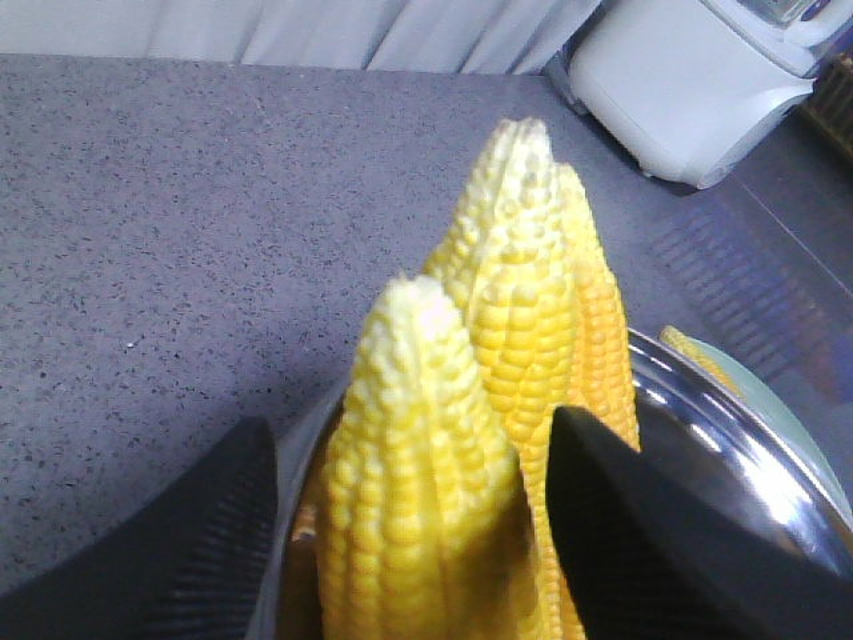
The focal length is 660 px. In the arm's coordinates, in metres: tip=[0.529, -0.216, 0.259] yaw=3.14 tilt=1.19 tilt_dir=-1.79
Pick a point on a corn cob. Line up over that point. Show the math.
Corn cob: pixel (424, 536)
Where the gripper would land: (413, 457)
Error right in the image: about 0.001 m
Error up in the image: about -0.014 m
Image right, in the arm's axes = (cos(yaw), sin(yaw)) = (cos(3.14), sin(3.14)) = (-1.000, 0.002)
Image up, in the arm's axes = (-sin(yaw), cos(yaw)) = (-0.002, -1.000)
Move = error right * image right + error up * image up = 0.001 * (-1.000, 0.002) + (-0.014) * (-0.002, -1.000) = (-0.001, 0.014) m
Target = tip + move = (0.529, -0.216) + (-0.001, 0.014) = (0.528, -0.202) m
Length of the move = sqrt((-0.001)^2 + 0.014^2) = 0.014 m
Lined up before moving (within 0.02 m)? 0.014 < 0.02, so yes
